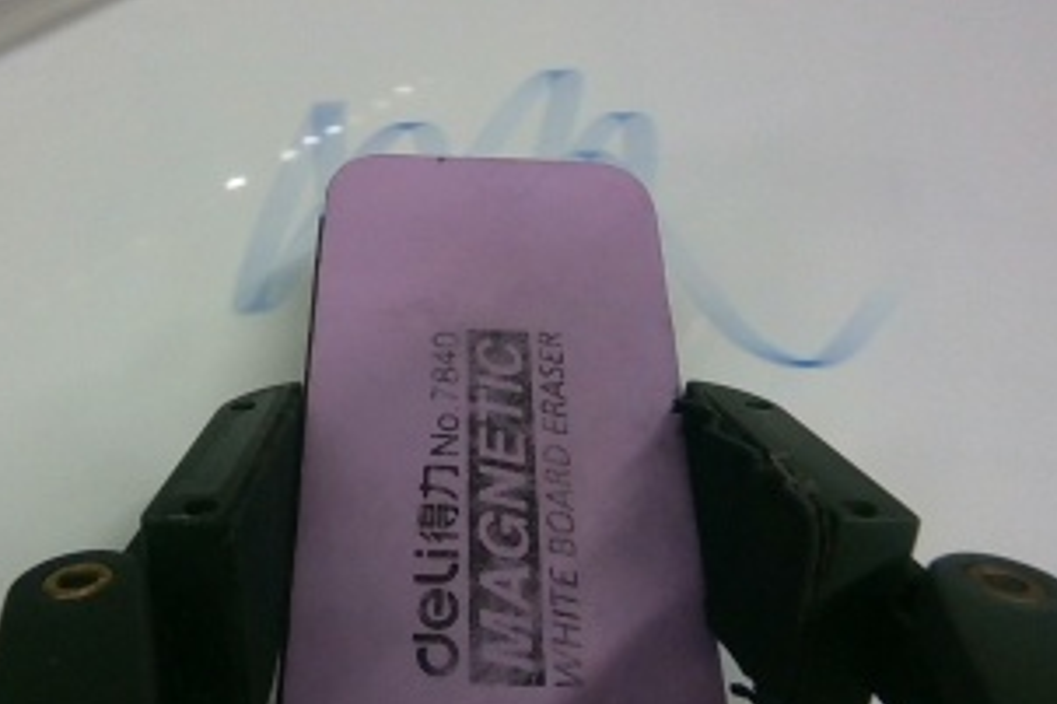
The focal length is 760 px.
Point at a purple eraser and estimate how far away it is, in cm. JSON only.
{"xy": [505, 684], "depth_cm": 7.7}
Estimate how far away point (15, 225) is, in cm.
15.2
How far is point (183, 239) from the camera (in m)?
0.15
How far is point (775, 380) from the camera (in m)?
0.14
